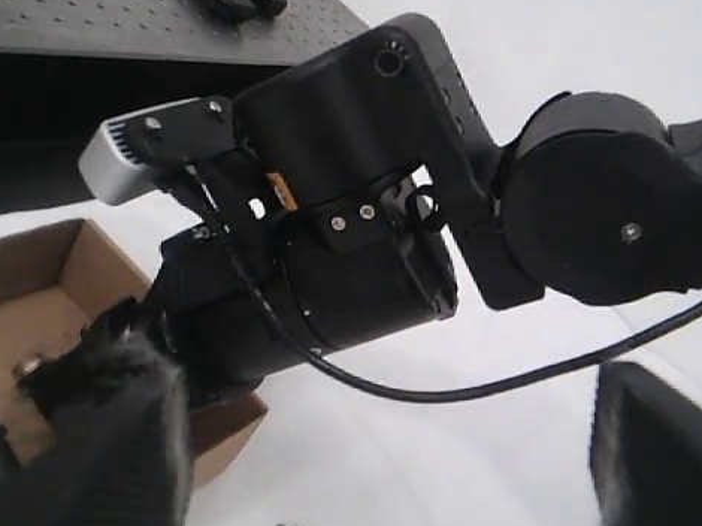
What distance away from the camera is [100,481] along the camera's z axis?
0.294 ft

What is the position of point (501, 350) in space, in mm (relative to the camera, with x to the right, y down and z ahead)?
(121, 70, 597)

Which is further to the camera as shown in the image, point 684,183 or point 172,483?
point 684,183

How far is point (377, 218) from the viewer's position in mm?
256

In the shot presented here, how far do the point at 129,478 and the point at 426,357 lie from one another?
45.5cm

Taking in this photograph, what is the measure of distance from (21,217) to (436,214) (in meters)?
0.29

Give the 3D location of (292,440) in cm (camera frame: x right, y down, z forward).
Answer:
(-3.3, 10.0, 42.7)

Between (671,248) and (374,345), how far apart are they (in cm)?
30.0

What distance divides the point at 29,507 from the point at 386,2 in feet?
2.71

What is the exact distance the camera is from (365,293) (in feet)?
0.89

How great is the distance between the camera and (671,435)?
0.09 m

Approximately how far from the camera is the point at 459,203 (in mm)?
254

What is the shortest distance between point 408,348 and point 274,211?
28.1 cm

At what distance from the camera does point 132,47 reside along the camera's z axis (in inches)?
21.61

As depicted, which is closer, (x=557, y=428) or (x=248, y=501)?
(x=248, y=501)

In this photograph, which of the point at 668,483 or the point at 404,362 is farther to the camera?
the point at 404,362

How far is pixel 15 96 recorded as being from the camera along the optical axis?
49.7 centimetres

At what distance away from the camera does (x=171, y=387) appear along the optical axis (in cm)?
11.1

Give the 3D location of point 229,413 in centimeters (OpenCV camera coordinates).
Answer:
(-6.0, 7.4, 37.3)

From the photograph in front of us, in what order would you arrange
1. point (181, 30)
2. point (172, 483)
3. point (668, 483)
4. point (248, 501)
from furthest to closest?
point (181, 30) > point (248, 501) > point (172, 483) > point (668, 483)

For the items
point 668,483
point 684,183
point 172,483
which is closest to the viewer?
point 668,483

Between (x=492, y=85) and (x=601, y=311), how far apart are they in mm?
260

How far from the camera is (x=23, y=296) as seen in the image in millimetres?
407
